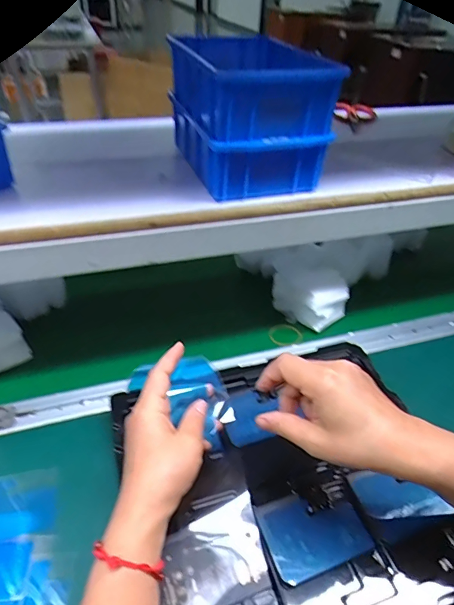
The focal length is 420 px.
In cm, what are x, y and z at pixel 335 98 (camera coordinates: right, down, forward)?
(10.0, -18.9, 38.8)

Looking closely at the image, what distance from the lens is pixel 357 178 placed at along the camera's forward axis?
56.3 cm

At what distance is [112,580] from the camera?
293mm

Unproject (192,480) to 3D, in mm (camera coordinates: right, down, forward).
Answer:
(-28, 145, 341)

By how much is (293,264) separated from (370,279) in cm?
19.9

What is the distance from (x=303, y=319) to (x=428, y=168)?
0.28m

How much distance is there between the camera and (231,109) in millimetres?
369

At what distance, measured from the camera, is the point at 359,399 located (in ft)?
1.05

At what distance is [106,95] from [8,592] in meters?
2.73

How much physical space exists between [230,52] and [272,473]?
18.98 inches

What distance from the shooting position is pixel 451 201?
525mm

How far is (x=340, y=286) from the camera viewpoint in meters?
0.59

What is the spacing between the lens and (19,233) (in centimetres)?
38.0

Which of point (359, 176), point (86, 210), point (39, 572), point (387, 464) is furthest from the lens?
point (359, 176)

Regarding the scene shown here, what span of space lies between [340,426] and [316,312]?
0.30m

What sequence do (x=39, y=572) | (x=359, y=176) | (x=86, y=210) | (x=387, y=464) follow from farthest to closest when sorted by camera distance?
(x=359, y=176) → (x=86, y=210) → (x=39, y=572) → (x=387, y=464)

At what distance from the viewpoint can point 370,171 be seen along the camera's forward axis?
54.2 cm

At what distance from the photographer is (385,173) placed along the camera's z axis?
1.730ft

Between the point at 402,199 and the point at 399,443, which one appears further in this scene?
the point at 402,199

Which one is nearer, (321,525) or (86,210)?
(321,525)

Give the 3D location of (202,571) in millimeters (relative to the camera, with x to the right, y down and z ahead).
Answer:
(-20, 226, 351)

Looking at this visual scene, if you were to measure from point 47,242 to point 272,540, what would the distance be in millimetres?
339

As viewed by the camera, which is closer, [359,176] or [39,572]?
[39,572]
